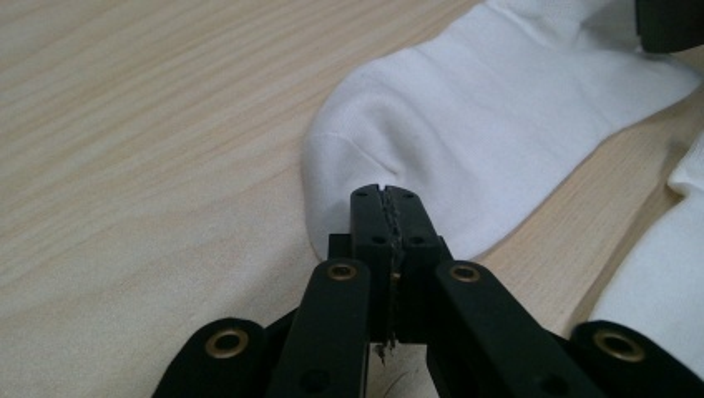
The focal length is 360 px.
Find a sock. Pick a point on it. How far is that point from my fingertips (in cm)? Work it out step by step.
Where the fingertips would meet: at (382, 223), depth ≈ 11.4 cm
Sock: at (465, 120), depth ≈ 13.0 cm
Forward = object depth - fingertip depth = 13.0 - 11.4 = 1.6 cm
Right of the fingertips ≈ 3.1 cm
Down from the fingertips ≈ -3.6 cm
Total distance = √(forward² + right² + down²) = √(1.6² + 3.1² + (-3.6)²) = 5.0 cm
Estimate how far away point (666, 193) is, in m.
0.137
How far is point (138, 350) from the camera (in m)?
0.094
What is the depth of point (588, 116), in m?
0.147
